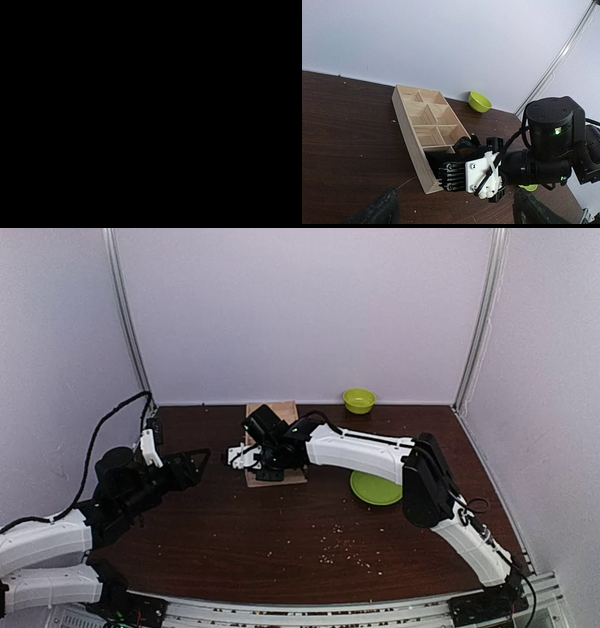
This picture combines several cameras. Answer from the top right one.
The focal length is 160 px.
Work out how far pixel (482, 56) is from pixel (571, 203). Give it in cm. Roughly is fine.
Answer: 76 cm
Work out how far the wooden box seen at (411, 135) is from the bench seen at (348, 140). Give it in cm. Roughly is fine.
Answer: 14 cm
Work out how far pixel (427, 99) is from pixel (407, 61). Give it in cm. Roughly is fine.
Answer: 15 cm
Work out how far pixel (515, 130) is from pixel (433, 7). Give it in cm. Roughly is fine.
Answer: 66 cm
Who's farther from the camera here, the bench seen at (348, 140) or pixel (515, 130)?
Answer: pixel (515, 130)
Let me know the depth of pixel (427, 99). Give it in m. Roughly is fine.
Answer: 0.52 m
